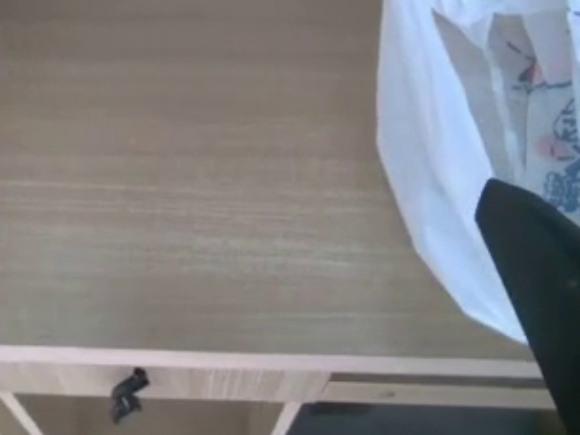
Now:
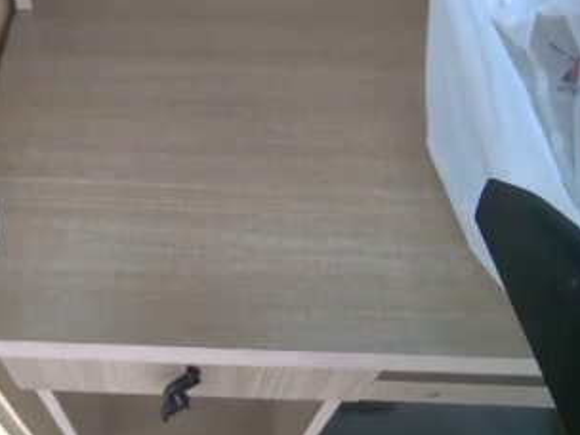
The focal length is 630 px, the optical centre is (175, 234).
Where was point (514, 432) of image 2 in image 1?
[492, 431]
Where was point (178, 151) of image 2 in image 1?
[130, 153]
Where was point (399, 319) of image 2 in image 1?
[344, 320]
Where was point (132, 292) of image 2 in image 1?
[77, 294]
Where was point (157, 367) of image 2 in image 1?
[105, 369]
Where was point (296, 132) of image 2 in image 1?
[249, 133]
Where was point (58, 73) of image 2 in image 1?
[13, 75]
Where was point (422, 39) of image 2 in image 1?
[380, 39]
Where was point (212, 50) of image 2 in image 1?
[169, 51]
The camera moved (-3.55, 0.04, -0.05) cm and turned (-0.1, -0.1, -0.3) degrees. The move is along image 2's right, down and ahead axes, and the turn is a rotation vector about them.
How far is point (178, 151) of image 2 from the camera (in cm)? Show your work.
Match in image 1: (130, 153)
Lens distortion: small
Corrected for the turn = (130, 153) rotated by (0.1, 0.1, 0.3) degrees = (132, 152)
Parallax in x = 132 - 178 = -46 px
Pixels from centre = 132 - 175 = -43 px
Depth = (focal length * move right - pixels from centre * move ahead) / parallax = (630 * (-3.55) - (-43) * (-0.05)) / (-46) = (-2236.5 - 2.15) / (-46) = -2238.65 / (-46) = 48.7 cm
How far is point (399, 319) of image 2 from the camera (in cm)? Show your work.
Match in image 1: (344, 320)
Lens distortion: small
Corrected for the turn = (344, 320) rotated by (0.1, 0.1, 0.3) degrees = (345, 320)
Parallax in x = 345 - 399 = -54 px
Pixels from centre = 345 - 175 = 170 px
Depth = (focal length * move right - pixels from centre * move ahead) / parallax = (630 * (-3.55) - 170 * (-0.05)) / (-54) = (-2236.5 - (-8.5)) / (-54) = -2228 / (-54) = 41.3 cm
